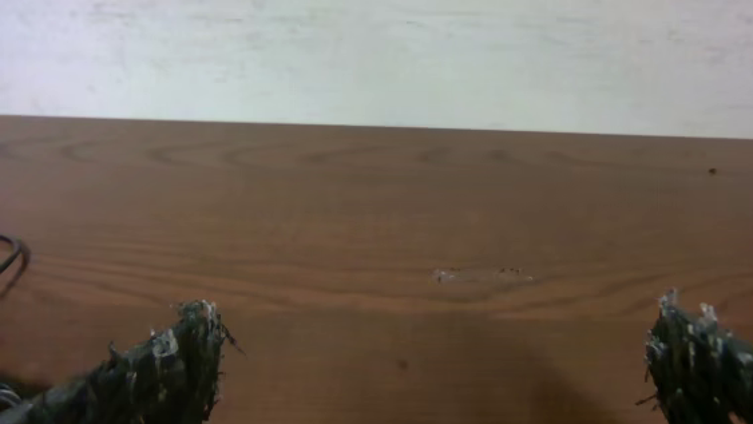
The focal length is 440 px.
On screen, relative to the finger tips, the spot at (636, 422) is lower.
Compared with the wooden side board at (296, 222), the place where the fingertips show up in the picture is lower.
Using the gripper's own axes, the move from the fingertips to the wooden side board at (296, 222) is 12 cm left, 13 cm down and 29 cm forward.
